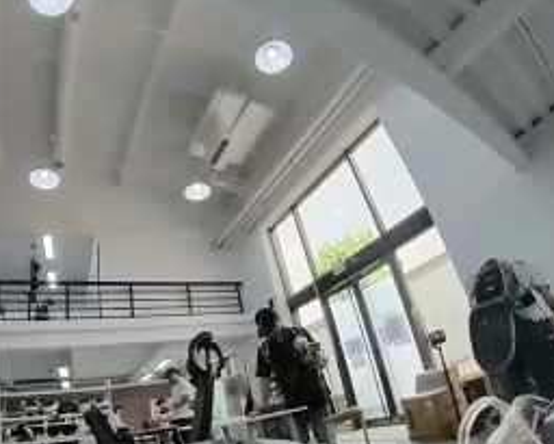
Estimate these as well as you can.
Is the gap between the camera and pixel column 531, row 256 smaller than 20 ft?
yes

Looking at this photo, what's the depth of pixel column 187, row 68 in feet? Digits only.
18

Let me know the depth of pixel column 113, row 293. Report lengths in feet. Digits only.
20

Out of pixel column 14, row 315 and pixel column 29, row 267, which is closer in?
pixel column 14, row 315

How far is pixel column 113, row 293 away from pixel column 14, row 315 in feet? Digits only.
7

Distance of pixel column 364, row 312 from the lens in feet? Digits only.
18

